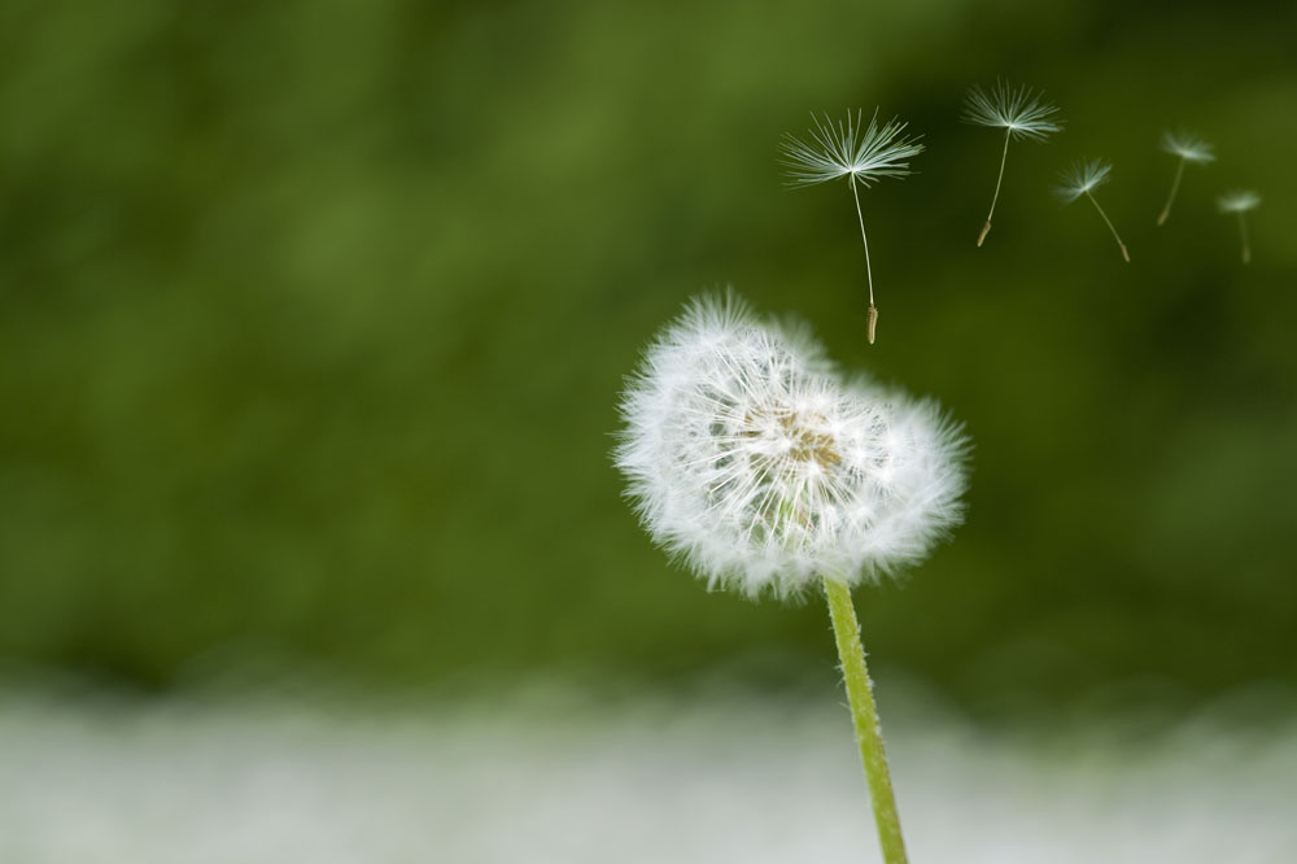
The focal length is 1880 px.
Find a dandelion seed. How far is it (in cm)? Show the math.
Location: (850, 164)
Edges: (847, 112), (873, 343)
Size in pixels = sqrt((873 - 847)^2 + (343 - 112)^2) = 232 px
Actual size ≈ 2.5 cm
Depth = focal length * actual size / size in pixels = 1880 * 2.5 / 232 = 20.3 cm
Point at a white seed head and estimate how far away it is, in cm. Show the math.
Location: (781, 457)
Edges: (623, 397), (955, 524)
Size in pixels = sqrt((955 - 623)^2 + (524 - 397)^2) = 355 px
Actual size ≈ 3.7 cm
Depth = focal length * actual size / size in pixels = 1880 * 3.7 / 355 = 19.6 cm
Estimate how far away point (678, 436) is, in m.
0.207
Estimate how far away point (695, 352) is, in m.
0.211
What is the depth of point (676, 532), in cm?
19.4
